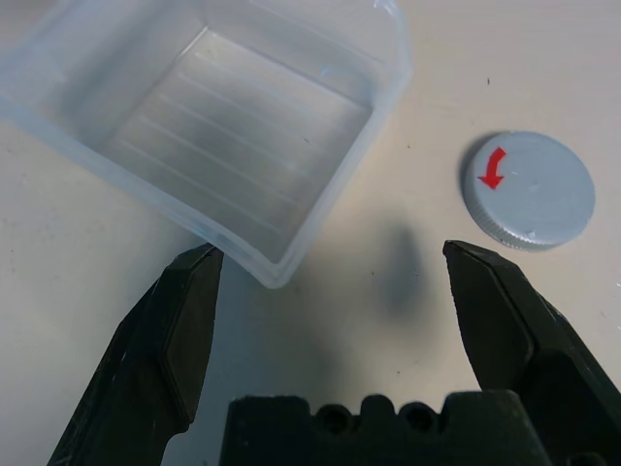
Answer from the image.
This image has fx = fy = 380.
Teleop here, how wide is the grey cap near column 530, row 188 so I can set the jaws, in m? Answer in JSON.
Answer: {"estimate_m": 0.041}
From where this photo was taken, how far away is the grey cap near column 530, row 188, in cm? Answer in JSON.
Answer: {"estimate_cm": 11.9}
